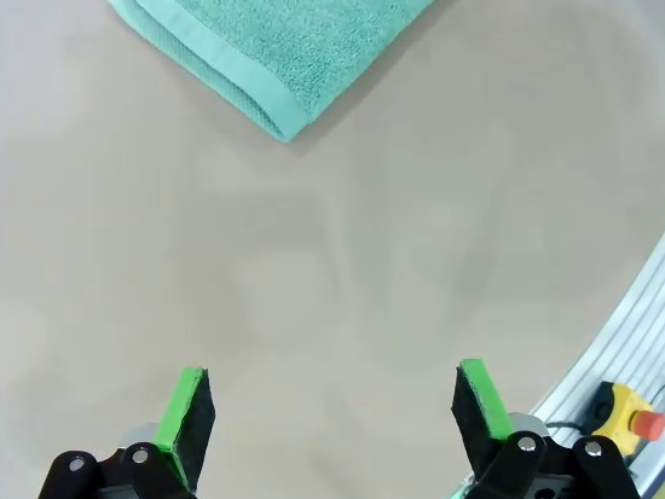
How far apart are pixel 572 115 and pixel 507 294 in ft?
0.485

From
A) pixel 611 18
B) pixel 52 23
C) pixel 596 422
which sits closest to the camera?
pixel 52 23

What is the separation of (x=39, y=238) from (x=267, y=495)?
23.2 cm

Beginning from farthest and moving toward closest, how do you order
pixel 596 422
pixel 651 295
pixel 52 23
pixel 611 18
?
pixel 651 295 → pixel 596 422 → pixel 611 18 → pixel 52 23

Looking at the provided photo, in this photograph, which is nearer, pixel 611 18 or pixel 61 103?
pixel 61 103

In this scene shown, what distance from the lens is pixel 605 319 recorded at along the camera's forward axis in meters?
0.315

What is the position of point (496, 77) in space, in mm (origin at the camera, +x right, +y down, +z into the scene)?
(114, -120, 277)

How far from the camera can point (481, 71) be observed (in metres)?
0.274

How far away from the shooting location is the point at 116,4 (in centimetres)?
22.6

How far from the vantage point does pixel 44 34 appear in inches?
8.59

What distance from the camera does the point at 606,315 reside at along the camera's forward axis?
0.315 m

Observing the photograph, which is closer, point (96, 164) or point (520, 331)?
point (96, 164)

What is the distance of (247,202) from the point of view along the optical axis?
0.255 metres

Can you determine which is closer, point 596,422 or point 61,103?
point 61,103

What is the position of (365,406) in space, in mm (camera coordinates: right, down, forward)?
(22, 106, 281)

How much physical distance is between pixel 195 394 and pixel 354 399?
0.177 m

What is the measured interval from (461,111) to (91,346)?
0.285m

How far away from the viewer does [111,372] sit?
248mm

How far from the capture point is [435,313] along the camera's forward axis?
284 millimetres

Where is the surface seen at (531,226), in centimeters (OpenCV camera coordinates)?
(14.2, -1.7, 29.2)

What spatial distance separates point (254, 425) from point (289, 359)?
2.07 inches

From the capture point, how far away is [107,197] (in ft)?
0.784

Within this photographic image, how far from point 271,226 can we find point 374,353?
0.105 meters
